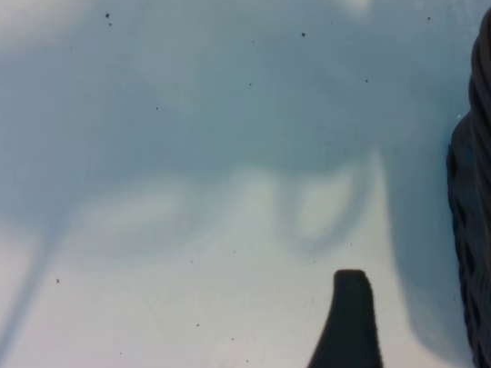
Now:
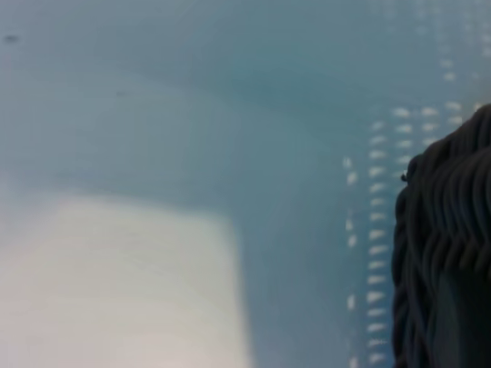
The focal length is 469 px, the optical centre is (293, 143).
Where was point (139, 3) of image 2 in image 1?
[361, 41]
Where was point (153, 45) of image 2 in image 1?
[365, 71]
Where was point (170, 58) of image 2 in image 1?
[375, 81]
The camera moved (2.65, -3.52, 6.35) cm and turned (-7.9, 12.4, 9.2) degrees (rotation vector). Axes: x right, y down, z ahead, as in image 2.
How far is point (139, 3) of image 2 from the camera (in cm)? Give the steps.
Match in image 1: (361, 41)
Lens distortion: small
With the camera's turn undone = (361, 41) rotated by (7.9, -12.4, -9.2) degrees = (237, -30)
Parallax in x = 237 - 139 = 98 px
Pixels from centre = 237 - 293 = -56 px
Depth = (focal length · move right - pixels from centre · move ahead) / parallax = (469 · 2.65 - (-56) · 6.35) / 98 = (1242.85 - (-355.6)) / 98 = 1598.45 / 98 = 16.3 cm
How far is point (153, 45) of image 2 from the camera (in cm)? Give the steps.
Match in image 1: (365, 71)
Lens distortion: small
With the camera's turn undone = (365, 71) rotated by (7.9, -12.4, -9.2) degrees = (246, 1)
Parallax in x = 246 - 153 = 93 px
Pixels from centre = 246 - 293 = -47 px
Depth = (focal length · move right - pixels from centre · move ahead) / parallax = (469 · 2.65 - (-47) · 6.35) / 93 = (1242.85 - (-298.45)) / 93 = 1541.3 / 93 = 16.6 cm
